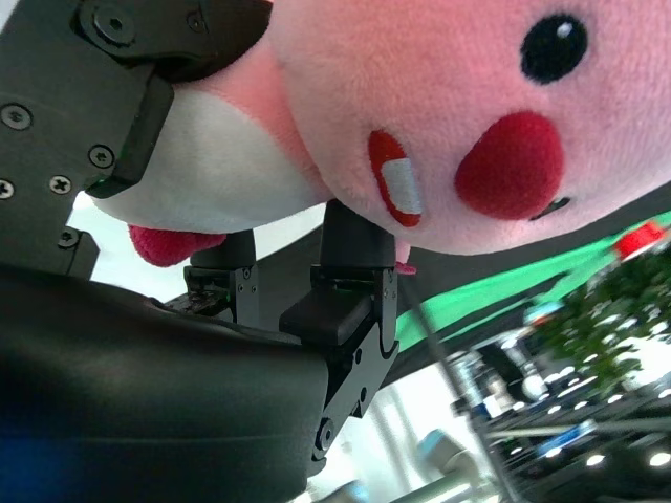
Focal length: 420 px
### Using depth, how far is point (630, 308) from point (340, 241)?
3.48 m or so.

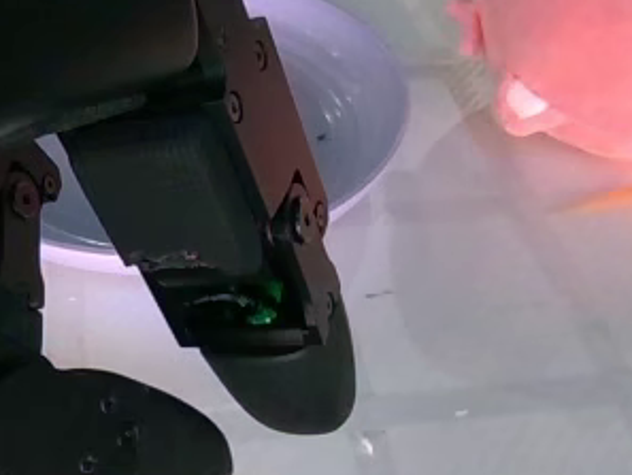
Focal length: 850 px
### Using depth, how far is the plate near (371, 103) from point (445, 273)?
0.08 m or so.

